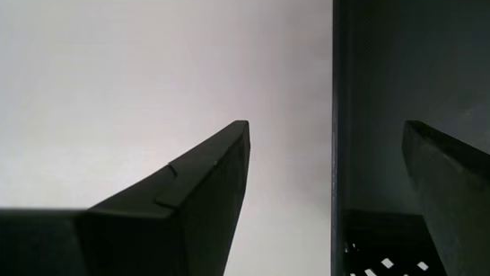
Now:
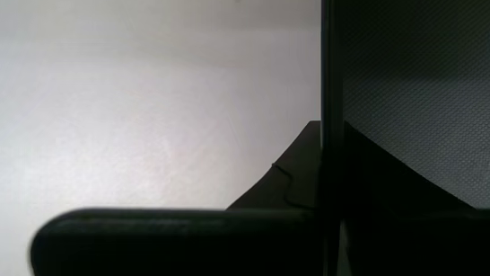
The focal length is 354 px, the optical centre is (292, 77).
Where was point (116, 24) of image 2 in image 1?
[194, 1]
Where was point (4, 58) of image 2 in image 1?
[113, 26]
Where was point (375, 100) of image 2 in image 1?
[382, 58]
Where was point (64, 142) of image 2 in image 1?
[152, 87]
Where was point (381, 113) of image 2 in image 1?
[387, 68]
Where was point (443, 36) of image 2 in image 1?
[433, 11]
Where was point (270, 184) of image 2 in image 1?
on the gripper
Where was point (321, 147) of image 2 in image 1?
on the gripper
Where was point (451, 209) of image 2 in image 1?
on the gripper
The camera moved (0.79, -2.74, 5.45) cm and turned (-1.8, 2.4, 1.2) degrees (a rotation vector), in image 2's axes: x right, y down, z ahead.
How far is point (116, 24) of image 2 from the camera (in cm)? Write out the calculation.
In image 1: (194, 1)
Lens distortion: small
With the camera's turn undone = (194, 1) rotated by (1.8, -2.4, -1.2) degrees = (175, -9)
Disparity in x = 175 − 116 = 59 px
Pixels from centre = 175 − 292 = -117 px
Depth = (focal length × move right − pixels from centre × move ahead) / disparity = (354 × 0.79 − (-117) × 5.45) / 59 = (279.66 − (-637.65)) / 59 = 917.31 / 59 = 15.5 cm
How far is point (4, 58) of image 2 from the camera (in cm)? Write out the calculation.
In image 1: (113, 26)
Lens distortion: small
With the camera's turn undone = (113, 26) rotated by (1.8, -2.4, -1.2) degrees = (92, 17)
Disparity in x = 92 − 4 = 88 px
Pixels from centre = 92 − 292 = -200 px
Depth = (focal length × move right − pixels from centre × move ahead) / disparity = (354 × 0.79 − (-200) × 5.45) / 88 = (279.66 − (-1090)) / 88 = 1369.66 / 88 = 15.6 cm
